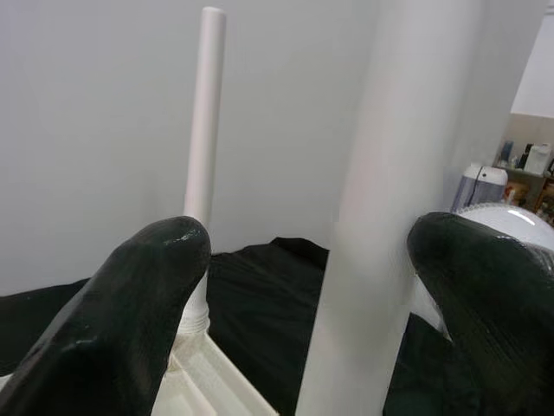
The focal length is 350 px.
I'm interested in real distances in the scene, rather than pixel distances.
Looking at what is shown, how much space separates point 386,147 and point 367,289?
42 mm

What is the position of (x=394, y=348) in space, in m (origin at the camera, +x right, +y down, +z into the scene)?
(0.036, 0.045, 0.112)

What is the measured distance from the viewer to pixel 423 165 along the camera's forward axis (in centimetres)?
10.0

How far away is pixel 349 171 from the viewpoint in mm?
111

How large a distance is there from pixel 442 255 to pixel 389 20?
0.066m

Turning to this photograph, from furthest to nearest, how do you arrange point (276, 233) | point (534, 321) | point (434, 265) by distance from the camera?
point (276, 233)
point (434, 265)
point (534, 321)

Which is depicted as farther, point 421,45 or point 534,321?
point 421,45

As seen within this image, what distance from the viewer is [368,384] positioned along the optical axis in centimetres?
11.0

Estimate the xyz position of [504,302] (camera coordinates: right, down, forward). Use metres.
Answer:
(0.042, 0.018, 0.065)

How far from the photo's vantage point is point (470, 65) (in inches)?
3.82

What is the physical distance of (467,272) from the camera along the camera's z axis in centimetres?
7.5

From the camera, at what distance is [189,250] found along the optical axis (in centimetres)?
8.6

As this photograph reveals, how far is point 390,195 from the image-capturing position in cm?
10.2

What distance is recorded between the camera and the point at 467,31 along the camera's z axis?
93mm

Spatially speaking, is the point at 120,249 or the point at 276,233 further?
the point at 276,233

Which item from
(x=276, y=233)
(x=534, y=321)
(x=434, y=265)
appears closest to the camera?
(x=534, y=321)

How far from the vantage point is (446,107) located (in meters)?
0.097

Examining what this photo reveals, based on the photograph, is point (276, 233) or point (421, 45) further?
point (276, 233)

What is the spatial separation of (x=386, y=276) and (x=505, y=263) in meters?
0.041

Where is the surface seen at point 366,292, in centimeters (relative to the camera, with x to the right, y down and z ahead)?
(2.6, 2.5, 10.7)

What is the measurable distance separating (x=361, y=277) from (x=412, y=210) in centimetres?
2.5

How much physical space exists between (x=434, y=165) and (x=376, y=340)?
2.16 inches
